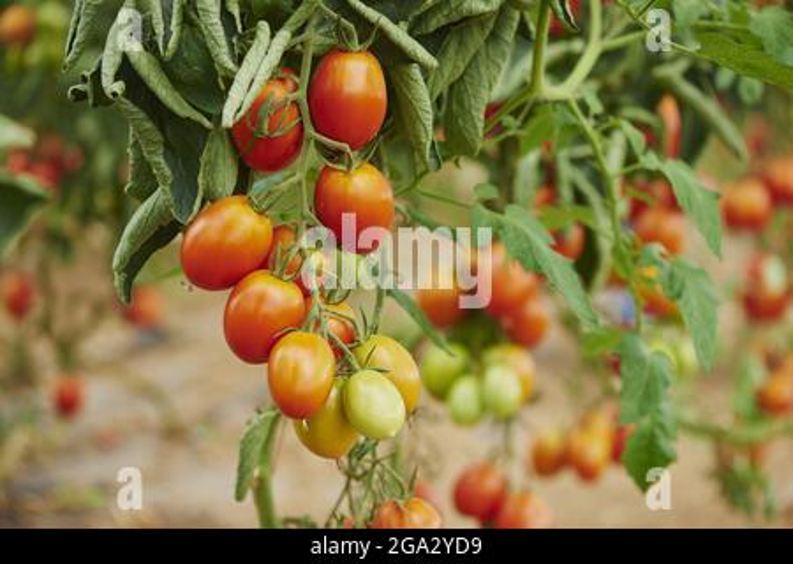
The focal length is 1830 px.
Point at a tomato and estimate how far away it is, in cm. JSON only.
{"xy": [348, 97], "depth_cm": 105.6}
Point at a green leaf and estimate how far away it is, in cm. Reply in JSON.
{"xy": [415, 111], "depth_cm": 108.0}
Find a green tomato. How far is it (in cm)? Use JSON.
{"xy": [374, 406], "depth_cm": 105.8}
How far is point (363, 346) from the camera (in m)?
1.10
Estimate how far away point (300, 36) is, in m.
1.08
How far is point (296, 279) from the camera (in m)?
1.08
